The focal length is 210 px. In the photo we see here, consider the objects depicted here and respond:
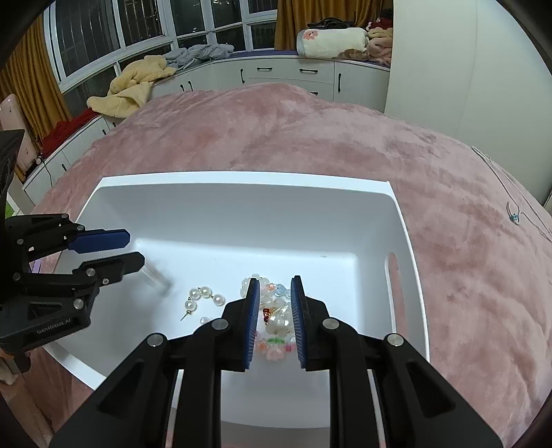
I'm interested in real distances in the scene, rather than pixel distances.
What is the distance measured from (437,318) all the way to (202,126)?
45.2 centimetres

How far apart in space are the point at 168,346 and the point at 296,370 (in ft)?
0.459

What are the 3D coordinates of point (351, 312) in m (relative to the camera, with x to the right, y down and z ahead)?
(0.076, 0.083, 0.193)

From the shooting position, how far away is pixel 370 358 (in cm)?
6.5

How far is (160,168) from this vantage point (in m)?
0.275

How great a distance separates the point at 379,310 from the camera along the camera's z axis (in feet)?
0.511

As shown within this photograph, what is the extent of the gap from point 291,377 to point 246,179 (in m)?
0.175

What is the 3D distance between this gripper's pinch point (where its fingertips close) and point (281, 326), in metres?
0.075

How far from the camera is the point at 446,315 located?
16.5 centimetres

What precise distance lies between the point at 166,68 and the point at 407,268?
179.1 cm

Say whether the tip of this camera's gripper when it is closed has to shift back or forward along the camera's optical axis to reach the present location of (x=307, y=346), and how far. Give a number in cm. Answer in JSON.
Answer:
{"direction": "back", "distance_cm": 5.8}

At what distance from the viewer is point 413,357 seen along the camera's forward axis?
0.054 meters

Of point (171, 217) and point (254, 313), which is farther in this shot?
point (171, 217)

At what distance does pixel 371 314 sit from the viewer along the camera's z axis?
170 mm

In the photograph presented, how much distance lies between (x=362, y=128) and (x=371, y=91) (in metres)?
0.978

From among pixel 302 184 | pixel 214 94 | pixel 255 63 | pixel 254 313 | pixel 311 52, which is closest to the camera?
pixel 254 313

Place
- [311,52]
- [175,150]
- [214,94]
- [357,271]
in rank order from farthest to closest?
[311,52]
[214,94]
[175,150]
[357,271]

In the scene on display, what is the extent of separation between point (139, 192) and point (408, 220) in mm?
314

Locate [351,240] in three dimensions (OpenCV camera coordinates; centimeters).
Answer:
(7.6, 1.1, 20.4)

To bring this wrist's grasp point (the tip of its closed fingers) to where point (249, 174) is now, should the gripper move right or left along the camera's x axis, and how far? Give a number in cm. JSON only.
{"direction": "left", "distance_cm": 2.1}

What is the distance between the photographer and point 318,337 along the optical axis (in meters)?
0.075

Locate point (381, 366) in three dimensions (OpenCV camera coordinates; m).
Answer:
(0.041, 0.053, 0.062)

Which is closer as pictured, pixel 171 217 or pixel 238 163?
pixel 171 217

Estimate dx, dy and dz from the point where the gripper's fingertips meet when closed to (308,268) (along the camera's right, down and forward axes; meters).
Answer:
(0.034, 0.006, 0.093)

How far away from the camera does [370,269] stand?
0.619ft

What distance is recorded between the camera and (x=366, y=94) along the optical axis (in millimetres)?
1042

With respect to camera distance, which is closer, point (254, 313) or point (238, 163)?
point (254, 313)
